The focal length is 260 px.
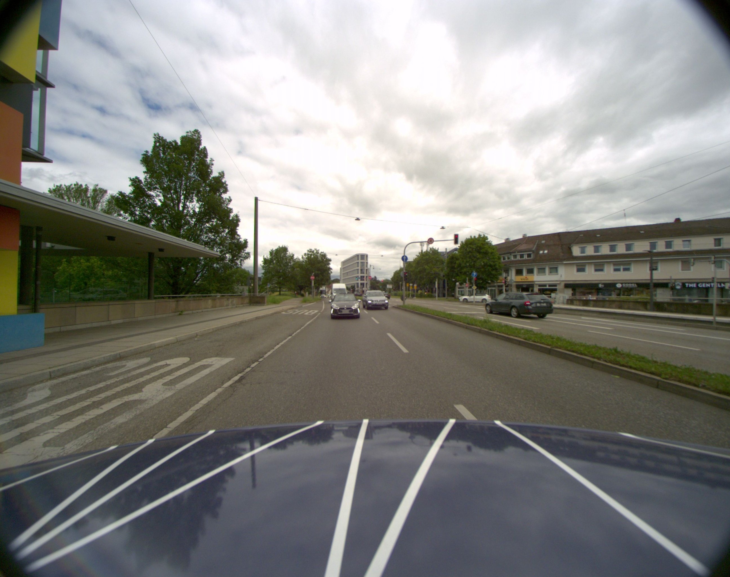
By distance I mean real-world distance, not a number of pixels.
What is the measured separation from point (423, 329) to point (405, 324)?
204 centimetres

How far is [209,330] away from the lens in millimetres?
9844

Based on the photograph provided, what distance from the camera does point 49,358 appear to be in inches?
222

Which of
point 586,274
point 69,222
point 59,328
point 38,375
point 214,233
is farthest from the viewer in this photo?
point 586,274

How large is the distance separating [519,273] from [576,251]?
1034 centimetres

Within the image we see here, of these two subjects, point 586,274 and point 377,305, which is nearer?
point 377,305

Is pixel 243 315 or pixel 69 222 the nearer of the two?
pixel 69 222

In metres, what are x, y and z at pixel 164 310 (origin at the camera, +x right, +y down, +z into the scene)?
(-10.15, 0.94, 12.85)

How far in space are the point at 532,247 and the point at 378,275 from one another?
28.4 metres

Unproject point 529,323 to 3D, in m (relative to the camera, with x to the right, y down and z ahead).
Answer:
(8.73, 1.72, 13.70)

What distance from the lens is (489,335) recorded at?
27.3 ft

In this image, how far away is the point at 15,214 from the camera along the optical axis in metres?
5.77

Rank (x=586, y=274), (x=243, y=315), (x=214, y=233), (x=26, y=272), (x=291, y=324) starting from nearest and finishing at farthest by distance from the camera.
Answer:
(x=26, y=272), (x=291, y=324), (x=243, y=315), (x=214, y=233), (x=586, y=274)

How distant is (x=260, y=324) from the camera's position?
1249 centimetres

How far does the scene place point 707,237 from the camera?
3401cm

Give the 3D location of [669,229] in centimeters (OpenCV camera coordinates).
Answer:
(4569, -927, 3859)

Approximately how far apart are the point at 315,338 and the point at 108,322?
812 centimetres

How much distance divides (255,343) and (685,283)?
177ft

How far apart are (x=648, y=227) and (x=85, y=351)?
62374mm

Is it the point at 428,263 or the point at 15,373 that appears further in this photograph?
the point at 428,263

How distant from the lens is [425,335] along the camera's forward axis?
961 cm

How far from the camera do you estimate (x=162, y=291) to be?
780 inches

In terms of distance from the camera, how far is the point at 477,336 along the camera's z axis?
8826 millimetres
